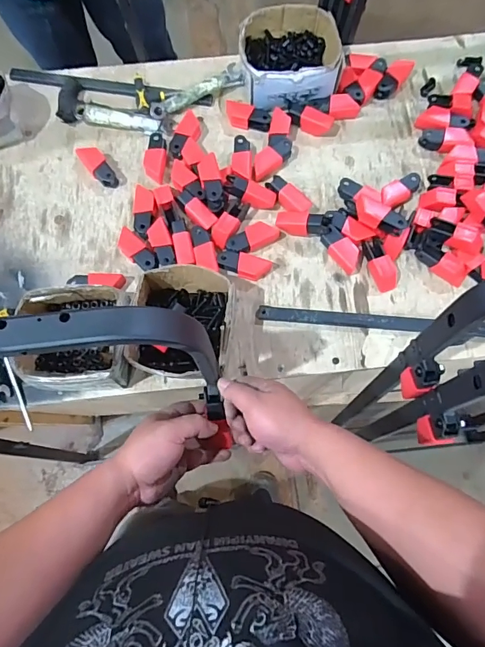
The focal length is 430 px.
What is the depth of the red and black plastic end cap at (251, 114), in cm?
75.7
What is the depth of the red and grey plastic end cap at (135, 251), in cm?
70.9
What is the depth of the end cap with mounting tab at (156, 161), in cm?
73.4
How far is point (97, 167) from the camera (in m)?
0.717
